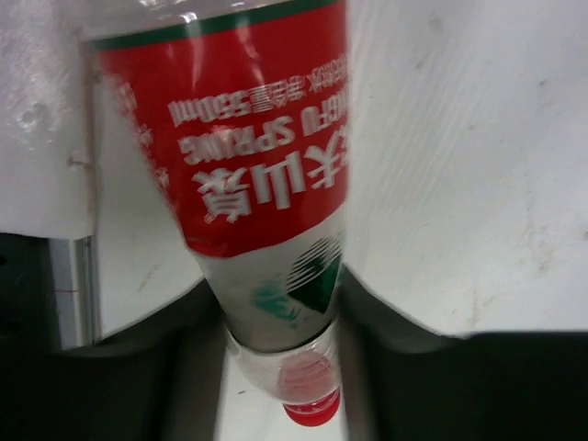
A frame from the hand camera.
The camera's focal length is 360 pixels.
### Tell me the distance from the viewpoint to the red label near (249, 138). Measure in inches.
2.8 inches

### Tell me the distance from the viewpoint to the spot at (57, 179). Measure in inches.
5.4 inches

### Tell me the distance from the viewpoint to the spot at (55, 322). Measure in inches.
7.2 inches

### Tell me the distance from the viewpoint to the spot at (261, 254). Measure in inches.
3.5 inches

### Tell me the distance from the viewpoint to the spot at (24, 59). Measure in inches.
4.5 inches

